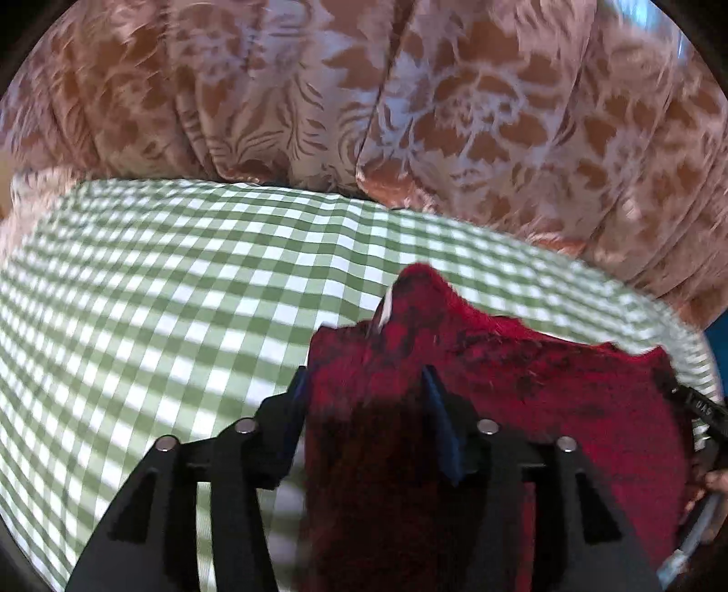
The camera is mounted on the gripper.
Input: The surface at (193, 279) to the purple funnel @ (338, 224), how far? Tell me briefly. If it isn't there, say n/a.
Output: n/a
